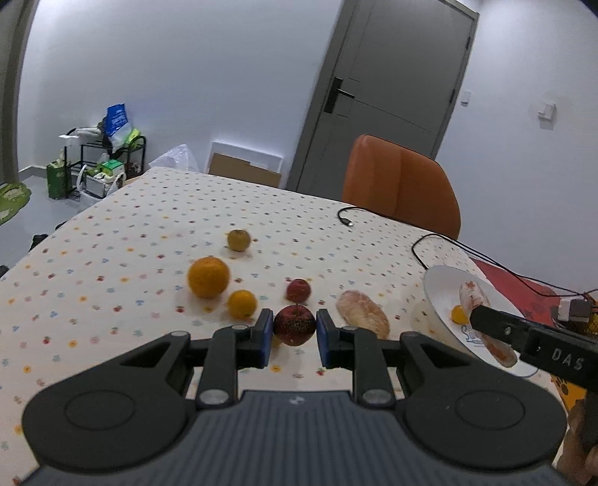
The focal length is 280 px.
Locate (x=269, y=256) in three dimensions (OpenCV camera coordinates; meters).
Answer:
(-0.032, 0.008, 0.338)

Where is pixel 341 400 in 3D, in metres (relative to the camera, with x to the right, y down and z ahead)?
(0.011, 0.036, 0.058)

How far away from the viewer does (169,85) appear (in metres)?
1.407

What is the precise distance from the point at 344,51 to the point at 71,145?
195.0cm

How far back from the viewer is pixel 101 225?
285mm

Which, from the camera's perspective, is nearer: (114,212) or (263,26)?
(114,212)

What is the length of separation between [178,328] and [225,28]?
177.3cm

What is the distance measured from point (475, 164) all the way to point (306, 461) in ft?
5.284

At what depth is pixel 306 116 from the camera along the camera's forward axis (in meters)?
1.542

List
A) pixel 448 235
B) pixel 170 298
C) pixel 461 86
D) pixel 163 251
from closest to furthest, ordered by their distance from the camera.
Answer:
1. pixel 170 298
2. pixel 163 251
3. pixel 448 235
4. pixel 461 86

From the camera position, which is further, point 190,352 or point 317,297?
point 317,297

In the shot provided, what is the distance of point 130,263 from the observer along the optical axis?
251mm

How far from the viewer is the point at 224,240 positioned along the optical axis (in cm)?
33.8

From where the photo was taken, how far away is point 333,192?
1787 mm

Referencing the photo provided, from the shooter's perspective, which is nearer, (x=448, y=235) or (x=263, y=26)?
(x=448, y=235)

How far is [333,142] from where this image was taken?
1626 millimetres

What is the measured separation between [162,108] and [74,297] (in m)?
1.741

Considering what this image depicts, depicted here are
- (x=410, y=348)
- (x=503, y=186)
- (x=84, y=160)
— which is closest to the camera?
(x=410, y=348)

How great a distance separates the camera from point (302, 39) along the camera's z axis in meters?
1.302

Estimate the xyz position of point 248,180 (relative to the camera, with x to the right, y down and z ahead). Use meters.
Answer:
(-0.297, -0.432, 1.672)

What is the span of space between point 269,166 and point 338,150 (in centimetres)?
44.2

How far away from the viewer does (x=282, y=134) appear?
160.9cm

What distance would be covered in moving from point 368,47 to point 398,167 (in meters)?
1.156
